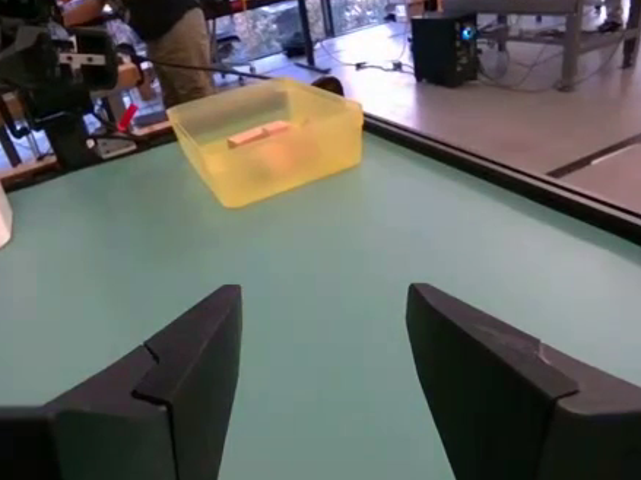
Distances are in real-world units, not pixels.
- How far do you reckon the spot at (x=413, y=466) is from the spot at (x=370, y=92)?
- 380.7 cm
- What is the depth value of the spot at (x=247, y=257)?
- 41.9 cm
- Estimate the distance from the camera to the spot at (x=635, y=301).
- 30.7 cm
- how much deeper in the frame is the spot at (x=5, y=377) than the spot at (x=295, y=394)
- 4.7 cm
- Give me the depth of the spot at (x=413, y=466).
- 23.6 cm
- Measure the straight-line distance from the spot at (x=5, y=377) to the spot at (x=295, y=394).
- 21.9 cm
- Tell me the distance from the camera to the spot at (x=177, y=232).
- 47.9 cm
